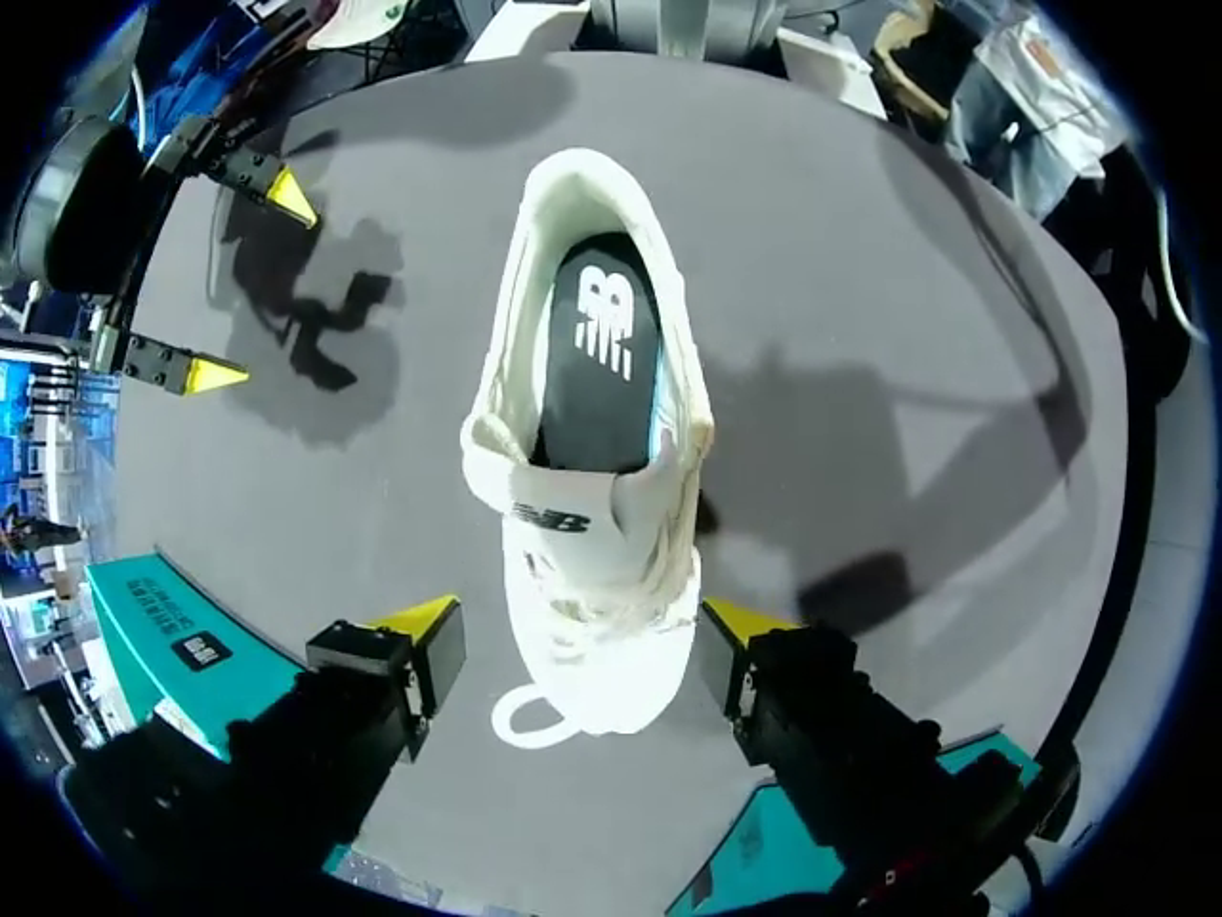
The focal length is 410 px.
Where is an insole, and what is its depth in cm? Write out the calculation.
Pixel: (604, 335)
Edge pixels: (548, 347), (657, 358)
Size in pixels = sqrt((657 - 548)^2 + (358 - 347)^2) = 110 px
Physical size: about 5.5 cm
Depth = focal length * physical size / size in pixels = 410 * 5.5 / 110 = 20.5 cm
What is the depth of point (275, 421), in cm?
26.1
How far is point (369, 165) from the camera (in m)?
0.250
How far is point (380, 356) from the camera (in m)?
0.251
